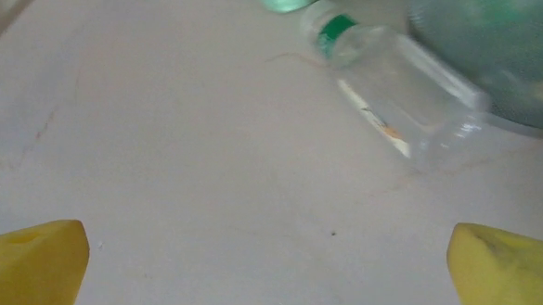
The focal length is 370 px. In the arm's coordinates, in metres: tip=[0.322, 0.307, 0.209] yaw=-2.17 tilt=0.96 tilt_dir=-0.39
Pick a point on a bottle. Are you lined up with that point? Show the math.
Bottle: pixel (422, 105)
Where the gripper would land if lowered straight down: (342, 271)
Gap right in the picture ≈ 0.066 m
Gap up in the picture ≈ 0.097 m
Picture right, in the arm's axes = (cos(yaw), sin(yaw)) = (cos(-2.17), sin(-2.17)) = (-0.564, -0.826)
Picture up, in the arm's axes = (-sin(yaw), cos(yaw)) = (0.826, -0.564)
Move = gap right * picture right + gap up * picture up = 0.066 * (-0.564, -0.826) + 0.097 * (0.826, -0.564) = (0.043, -0.109) m
Goal = tip + move = (0.322, 0.307) + (0.043, -0.109) = (0.365, 0.198) m
Distance to move = sqrt(0.043^2 + (-0.109)^2) = 0.117 m
Lined up (within 0.02 m)? 0.117 >= 0.02, so no
